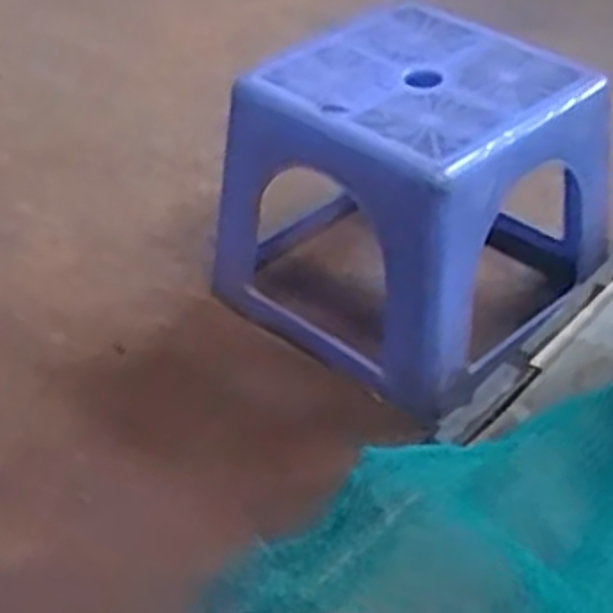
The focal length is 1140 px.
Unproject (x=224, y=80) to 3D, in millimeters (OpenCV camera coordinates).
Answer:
(-89, -246, 1250)

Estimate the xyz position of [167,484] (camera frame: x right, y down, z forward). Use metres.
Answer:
(-0.102, 0.131, 0.841)

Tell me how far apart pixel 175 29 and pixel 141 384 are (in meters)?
0.620

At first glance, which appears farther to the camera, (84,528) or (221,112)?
(221,112)

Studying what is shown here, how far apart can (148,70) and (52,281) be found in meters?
0.409

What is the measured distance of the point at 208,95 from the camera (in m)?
1.239

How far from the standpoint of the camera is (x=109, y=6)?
1478mm

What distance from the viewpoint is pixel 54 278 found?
102.4 cm

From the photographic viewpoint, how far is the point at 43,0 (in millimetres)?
1531

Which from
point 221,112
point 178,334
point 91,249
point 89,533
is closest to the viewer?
point 89,533

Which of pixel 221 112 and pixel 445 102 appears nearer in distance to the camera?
pixel 445 102

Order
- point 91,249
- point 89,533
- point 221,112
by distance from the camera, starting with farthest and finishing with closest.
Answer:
1. point 221,112
2. point 91,249
3. point 89,533

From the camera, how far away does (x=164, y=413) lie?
89.1cm

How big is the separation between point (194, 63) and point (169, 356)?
0.490 m

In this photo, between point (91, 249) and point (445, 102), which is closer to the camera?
point (445, 102)

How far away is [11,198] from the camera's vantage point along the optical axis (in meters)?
1.137

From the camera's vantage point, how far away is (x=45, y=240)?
107.6 cm

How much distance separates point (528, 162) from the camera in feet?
2.820

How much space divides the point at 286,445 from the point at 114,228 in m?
0.338

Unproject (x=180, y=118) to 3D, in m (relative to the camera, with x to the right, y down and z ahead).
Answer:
(-0.135, -0.202, 1.231)

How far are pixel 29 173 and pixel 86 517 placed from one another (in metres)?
0.477

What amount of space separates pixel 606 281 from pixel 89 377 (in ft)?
1.348

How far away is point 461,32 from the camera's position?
0.941 metres
